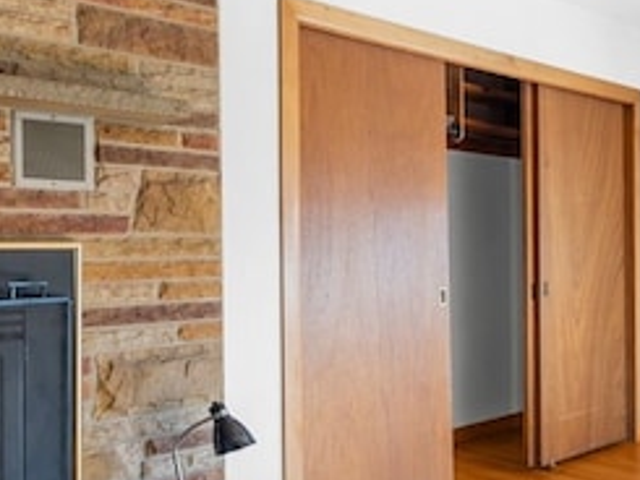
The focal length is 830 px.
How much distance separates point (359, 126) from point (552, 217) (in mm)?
1447

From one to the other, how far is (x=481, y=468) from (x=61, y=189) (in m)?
2.84

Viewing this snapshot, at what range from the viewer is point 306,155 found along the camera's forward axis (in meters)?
3.39

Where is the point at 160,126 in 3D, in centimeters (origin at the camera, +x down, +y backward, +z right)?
(-37, -285, -50)

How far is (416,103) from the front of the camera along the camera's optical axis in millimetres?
3739

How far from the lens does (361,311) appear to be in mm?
3534

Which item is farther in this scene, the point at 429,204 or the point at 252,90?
the point at 429,204

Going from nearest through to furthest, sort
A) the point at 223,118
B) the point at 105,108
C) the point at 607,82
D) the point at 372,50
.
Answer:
the point at 105,108, the point at 223,118, the point at 372,50, the point at 607,82

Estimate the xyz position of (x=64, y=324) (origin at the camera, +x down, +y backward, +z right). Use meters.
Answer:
(0.25, -2.58, -0.73)

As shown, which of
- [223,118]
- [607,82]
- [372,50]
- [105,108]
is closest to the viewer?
[105,108]

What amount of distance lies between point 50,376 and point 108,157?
2.27 feet

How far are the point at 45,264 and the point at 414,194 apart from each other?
1.70 m

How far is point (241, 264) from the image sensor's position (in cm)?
307

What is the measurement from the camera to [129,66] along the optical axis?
9.23ft

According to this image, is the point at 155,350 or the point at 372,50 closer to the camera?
the point at 155,350

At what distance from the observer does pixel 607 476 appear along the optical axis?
4.13m

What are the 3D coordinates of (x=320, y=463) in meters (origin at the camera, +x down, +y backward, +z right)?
(0.91, -3.38, 0.01)

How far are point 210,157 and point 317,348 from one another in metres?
0.91

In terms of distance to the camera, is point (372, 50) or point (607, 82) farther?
point (607, 82)

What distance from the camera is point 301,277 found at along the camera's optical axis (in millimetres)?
3309

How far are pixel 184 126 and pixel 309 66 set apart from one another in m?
0.70

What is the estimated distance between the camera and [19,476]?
247cm

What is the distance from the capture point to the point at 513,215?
17.5 feet
